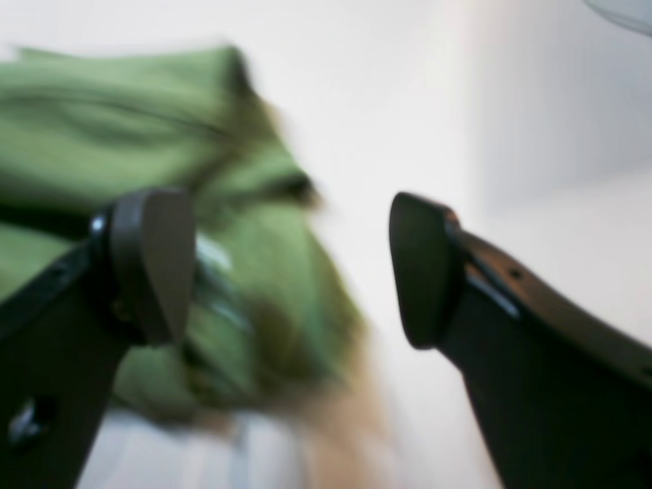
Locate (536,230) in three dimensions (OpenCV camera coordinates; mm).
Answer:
(111, -7, 208)

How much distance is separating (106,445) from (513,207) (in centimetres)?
22.4

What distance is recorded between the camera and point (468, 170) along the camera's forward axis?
0.724 ft

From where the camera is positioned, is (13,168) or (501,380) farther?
(13,168)

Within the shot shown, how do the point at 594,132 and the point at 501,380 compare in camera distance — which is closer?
the point at 501,380

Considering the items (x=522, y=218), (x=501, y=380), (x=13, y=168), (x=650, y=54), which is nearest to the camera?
(x=501, y=380)

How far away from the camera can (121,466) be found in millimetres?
135

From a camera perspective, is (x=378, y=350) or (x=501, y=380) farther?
(x=378, y=350)

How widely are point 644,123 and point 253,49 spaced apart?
26.0 cm

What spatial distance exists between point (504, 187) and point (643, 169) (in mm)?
92

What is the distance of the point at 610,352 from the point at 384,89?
0.22 m

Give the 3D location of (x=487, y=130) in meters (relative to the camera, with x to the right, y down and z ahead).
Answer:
(0.098, -0.070, 0.237)

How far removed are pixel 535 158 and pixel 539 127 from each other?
0.089 ft

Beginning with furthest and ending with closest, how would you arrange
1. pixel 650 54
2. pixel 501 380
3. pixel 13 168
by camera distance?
pixel 650 54
pixel 13 168
pixel 501 380

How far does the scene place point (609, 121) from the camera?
0.26 metres

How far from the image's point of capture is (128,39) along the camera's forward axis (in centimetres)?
23.7

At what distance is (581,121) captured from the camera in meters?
0.25

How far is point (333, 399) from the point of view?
0.16 meters

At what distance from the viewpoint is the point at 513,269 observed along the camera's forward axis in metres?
0.07

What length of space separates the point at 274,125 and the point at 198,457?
0.17 meters

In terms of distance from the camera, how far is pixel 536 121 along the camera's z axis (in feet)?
0.81

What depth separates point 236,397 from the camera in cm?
14.9

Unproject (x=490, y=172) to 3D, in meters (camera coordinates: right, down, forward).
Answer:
(0.093, -0.041, 0.222)
